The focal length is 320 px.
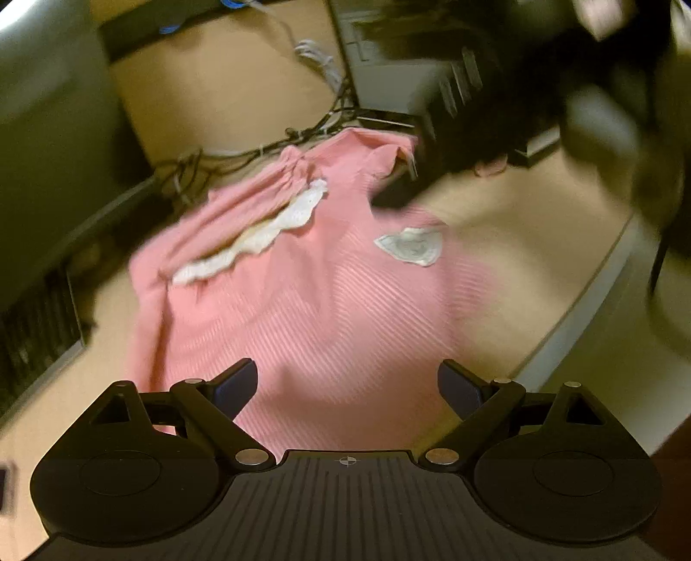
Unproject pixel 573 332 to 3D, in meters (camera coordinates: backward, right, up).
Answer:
(-0.182, 0.155, -0.034)

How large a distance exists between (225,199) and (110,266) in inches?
10.66

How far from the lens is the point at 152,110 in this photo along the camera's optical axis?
0.429 m

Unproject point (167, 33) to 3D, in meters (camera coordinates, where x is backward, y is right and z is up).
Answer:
(-0.365, -0.313, 0.432)

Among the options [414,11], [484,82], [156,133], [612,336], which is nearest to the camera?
[484,82]

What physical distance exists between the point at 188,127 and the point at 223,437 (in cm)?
58.4

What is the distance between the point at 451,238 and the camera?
0.916 ft

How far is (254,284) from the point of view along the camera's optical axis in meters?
0.286

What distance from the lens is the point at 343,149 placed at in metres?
0.417

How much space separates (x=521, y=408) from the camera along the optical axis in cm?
8.0

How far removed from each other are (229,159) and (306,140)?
0.150m

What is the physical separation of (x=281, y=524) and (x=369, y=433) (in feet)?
0.453

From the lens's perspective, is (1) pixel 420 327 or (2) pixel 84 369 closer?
(1) pixel 420 327

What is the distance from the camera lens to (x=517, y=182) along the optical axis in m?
0.330

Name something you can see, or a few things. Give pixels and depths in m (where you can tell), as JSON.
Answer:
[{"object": "wooden desk", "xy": [518, 225], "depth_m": 0.278}, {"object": "white lace collar", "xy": [259, 233]}, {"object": "white label", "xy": [410, 246], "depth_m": 0.272}, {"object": "keyboard", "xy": [30, 337]}]

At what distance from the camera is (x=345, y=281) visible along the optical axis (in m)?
0.257

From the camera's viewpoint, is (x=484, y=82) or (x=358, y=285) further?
(x=358, y=285)

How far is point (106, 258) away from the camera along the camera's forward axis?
0.446 metres
